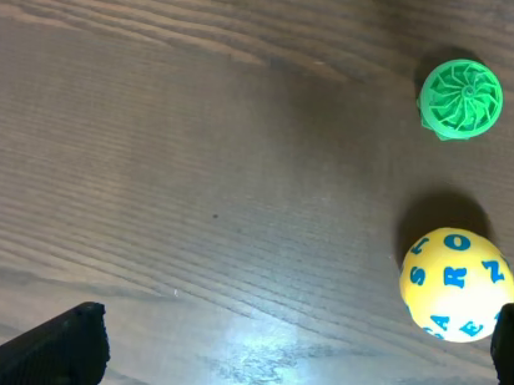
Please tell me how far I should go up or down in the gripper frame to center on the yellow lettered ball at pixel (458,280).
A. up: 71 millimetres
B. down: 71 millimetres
B
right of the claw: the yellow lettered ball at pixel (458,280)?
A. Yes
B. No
A
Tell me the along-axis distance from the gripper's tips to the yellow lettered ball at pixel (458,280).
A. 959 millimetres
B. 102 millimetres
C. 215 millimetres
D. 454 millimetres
B
